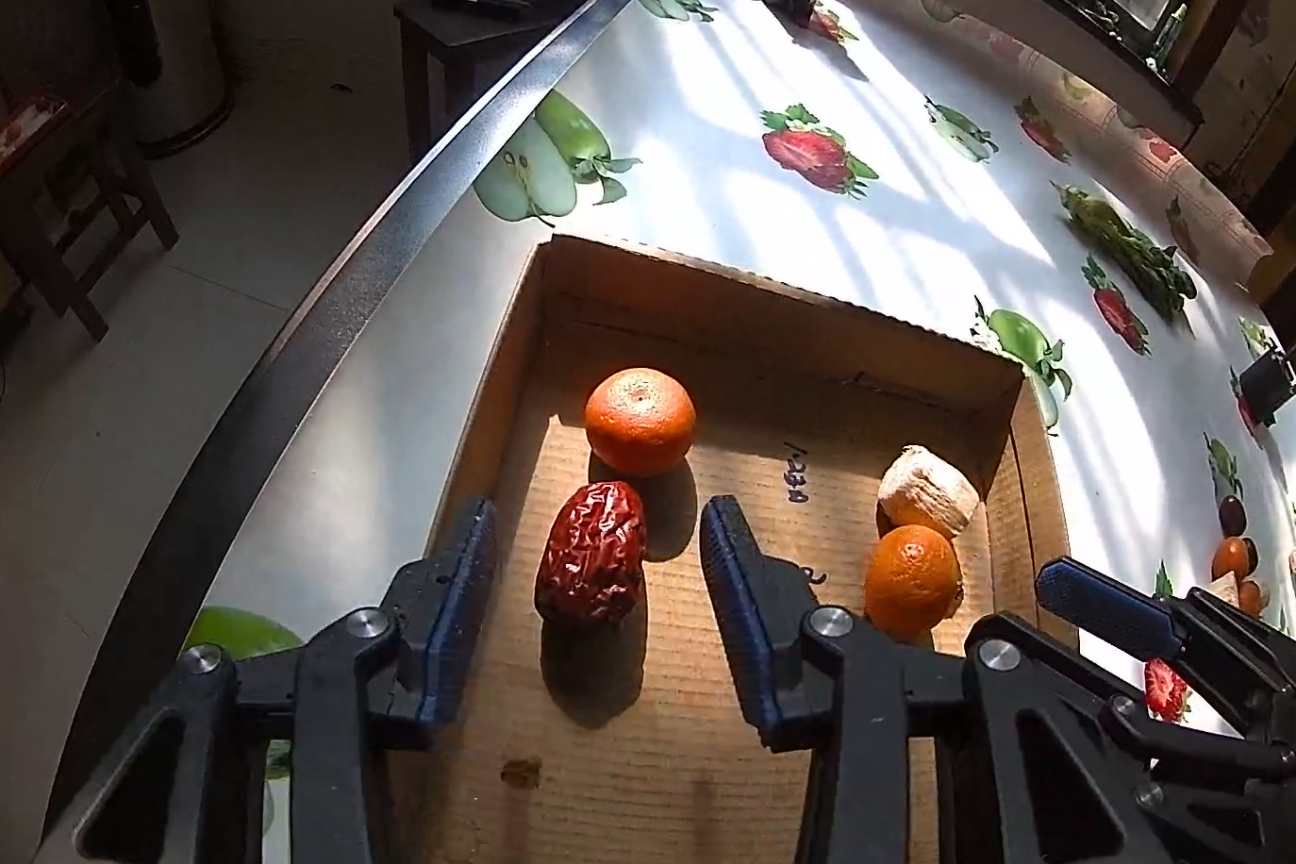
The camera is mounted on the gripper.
Q1. If this picture were rotated 90 degrees counterclockwise, which of the orange tangerine at pixel (637, 419) or the wrinkled red date would be further left?
A1. The orange tangerine

Q2. Using top-left origin pixel coordinates, which of the wrinkled red date or the orange tangerine at pixel (637, 419) has the minimum vertical coordinate?
A2. The orange tangerine

